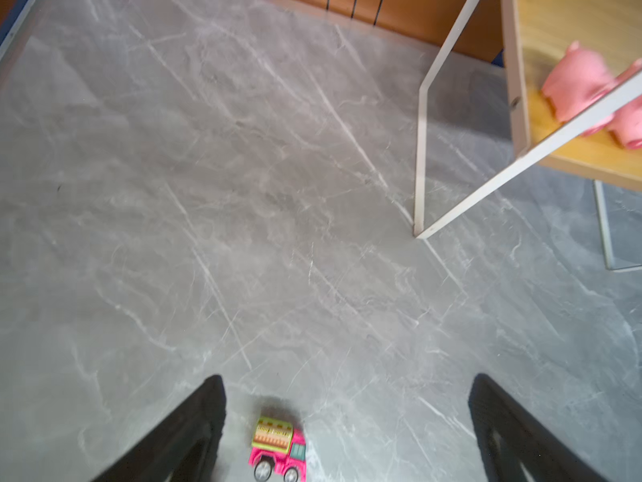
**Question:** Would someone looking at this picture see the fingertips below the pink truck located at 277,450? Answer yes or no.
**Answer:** no

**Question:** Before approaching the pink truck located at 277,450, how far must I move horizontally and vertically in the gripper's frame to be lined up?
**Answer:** 2.1 in left, 5.8 in down

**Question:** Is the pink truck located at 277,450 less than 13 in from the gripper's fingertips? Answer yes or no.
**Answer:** yes

